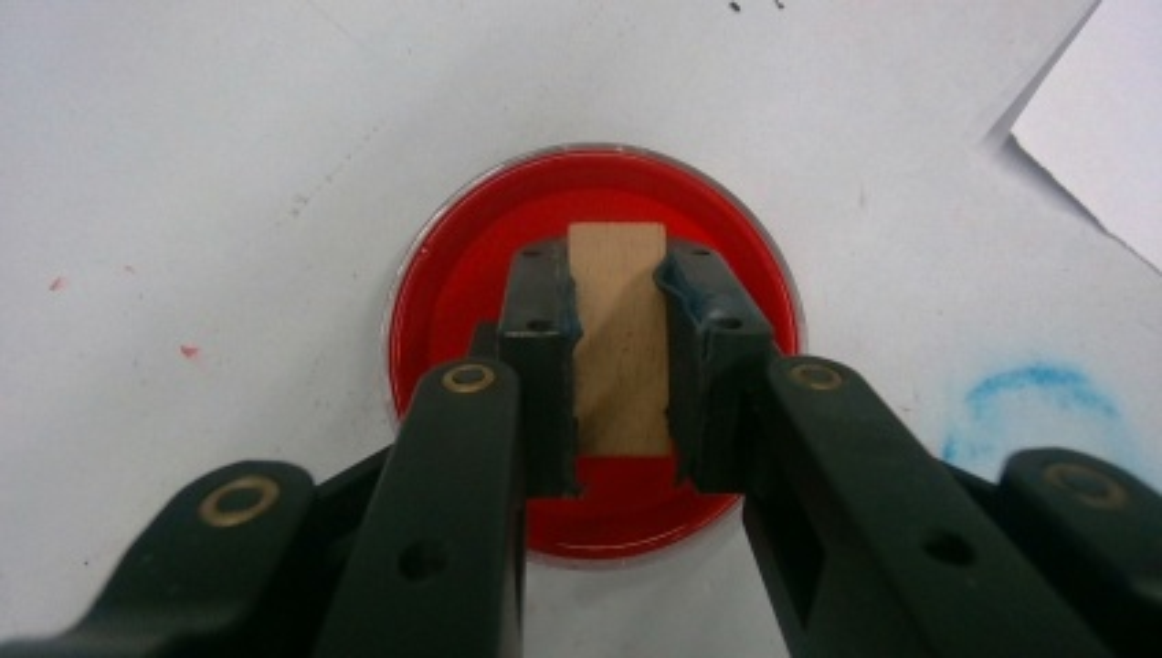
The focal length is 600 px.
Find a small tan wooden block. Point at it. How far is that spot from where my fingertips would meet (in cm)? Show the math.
Where the fingertips would meet: at (607, 303), depth ≈ 10.8 cm
Small tan wooden block: at (615, 250), depth ≈ 9.1 cm
Forward = object depth - fingertip depth = 9.1 - 10.8 = -1.7 cm
Right of the fingertips ≈ 0.0 cm
Down from the fingertips ≈ -0.7 cm
Straight-line distance = sqrt(forward^2 + right^2 + down^2) = sqrt((-1.7)^2 + 0.0^2 + (-0.7)^2) = 1.8 cm
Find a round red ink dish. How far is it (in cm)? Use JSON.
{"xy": [563, 185], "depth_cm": 11.5}
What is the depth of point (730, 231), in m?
0.113
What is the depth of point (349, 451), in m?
0.122
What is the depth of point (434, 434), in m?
0.065
